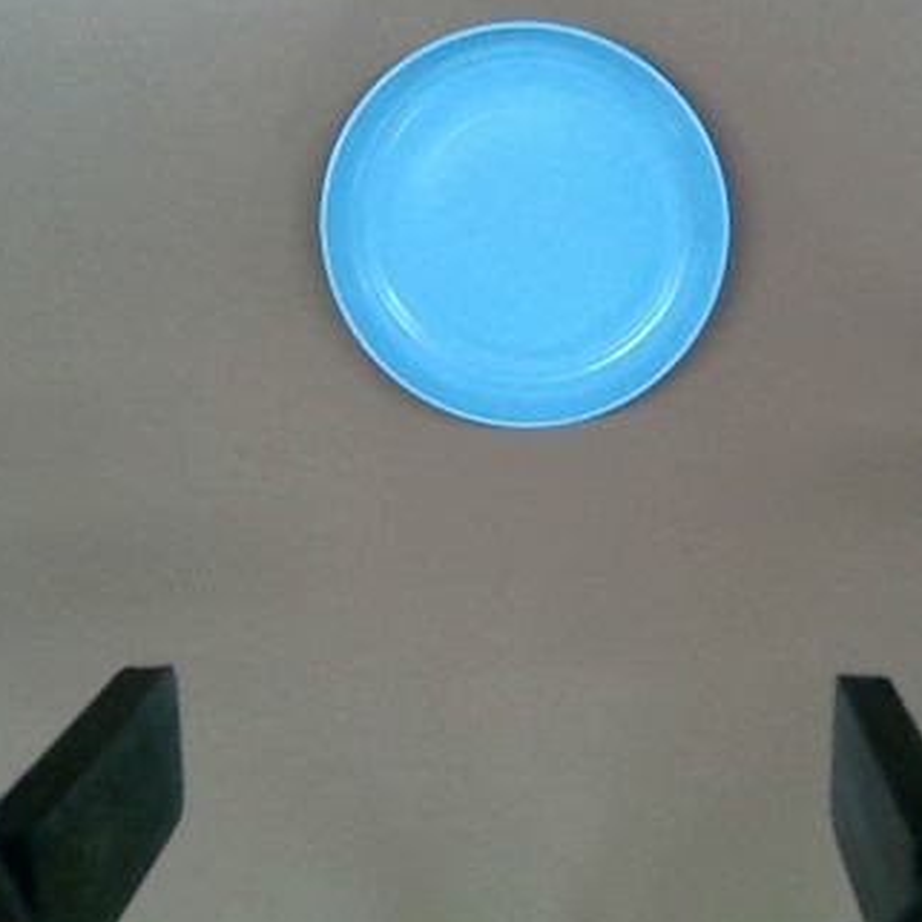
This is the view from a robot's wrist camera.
1. Estimate the blue plate's real width, not how big it looks in the image.
7.9 inches.
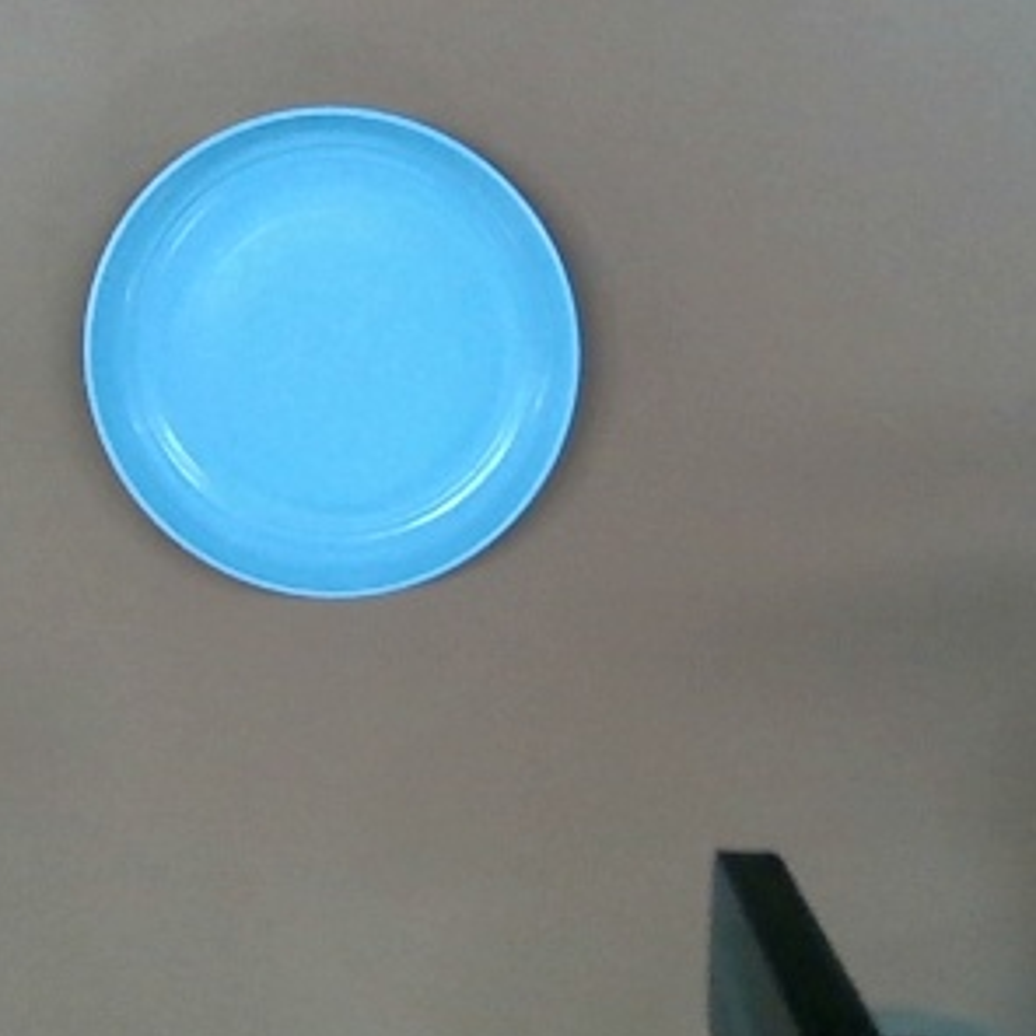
2. Estimate the sky-blue plate's real width, not how big it looks in the image.
8.0 inches.
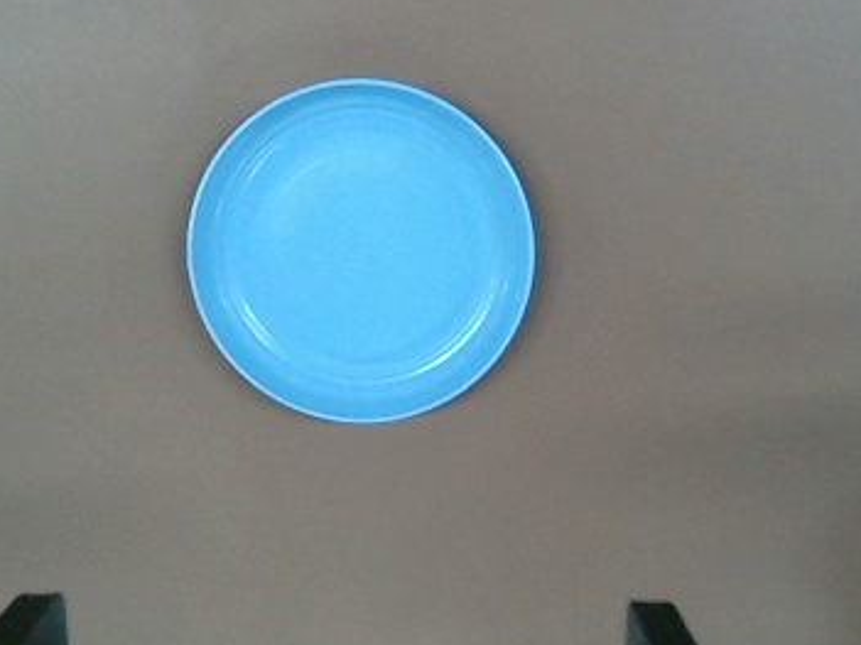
3. Estimate the sky blue plate's real width, not how big it looks in the image.
8.0 inches.
